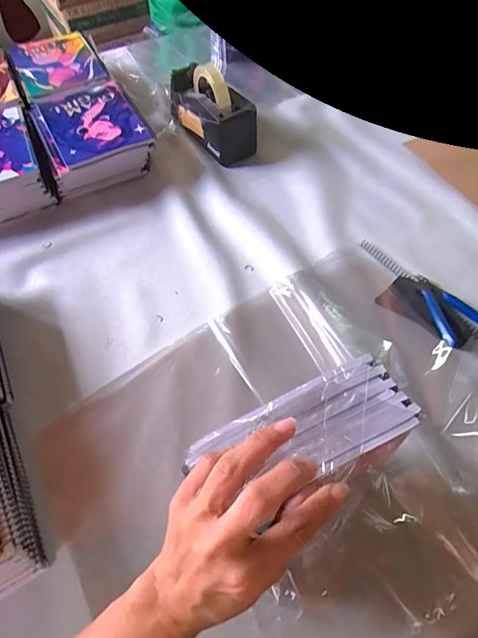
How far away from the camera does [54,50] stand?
0.83 meters

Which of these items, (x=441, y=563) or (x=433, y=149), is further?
(x=433, y=149)

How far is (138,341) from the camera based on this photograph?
55.7 centimetres

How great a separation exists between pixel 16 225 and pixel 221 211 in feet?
1.11

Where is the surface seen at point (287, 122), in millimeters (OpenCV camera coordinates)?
(94, -376, 796)

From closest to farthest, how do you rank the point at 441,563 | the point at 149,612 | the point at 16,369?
the point at 149,612 → the point at 441,563 → the point at 16,369

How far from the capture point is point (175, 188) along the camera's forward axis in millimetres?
710

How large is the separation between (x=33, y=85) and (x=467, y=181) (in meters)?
0.78

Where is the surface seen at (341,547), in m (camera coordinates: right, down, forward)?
(0.103, 0.230, 0.418)

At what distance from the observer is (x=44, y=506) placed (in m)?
0.44

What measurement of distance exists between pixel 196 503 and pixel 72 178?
58.8cm

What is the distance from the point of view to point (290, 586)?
39.0 centimetres

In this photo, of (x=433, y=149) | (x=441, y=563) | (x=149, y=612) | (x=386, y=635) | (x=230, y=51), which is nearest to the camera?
(x=149, y=612)

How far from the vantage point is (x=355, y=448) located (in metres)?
0.27

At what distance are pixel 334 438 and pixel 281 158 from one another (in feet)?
1.97

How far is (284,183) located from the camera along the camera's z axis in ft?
2.35

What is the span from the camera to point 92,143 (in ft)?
2.18

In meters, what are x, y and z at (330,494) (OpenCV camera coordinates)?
(0.056, 0.108, 0.256)

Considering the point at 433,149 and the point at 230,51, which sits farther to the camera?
the point at 230,51

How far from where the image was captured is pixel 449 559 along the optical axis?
1.344 ft

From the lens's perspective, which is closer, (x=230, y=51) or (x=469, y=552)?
(x=469, y=552)

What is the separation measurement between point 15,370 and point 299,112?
2.226 ft

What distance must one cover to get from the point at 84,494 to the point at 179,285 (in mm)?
297
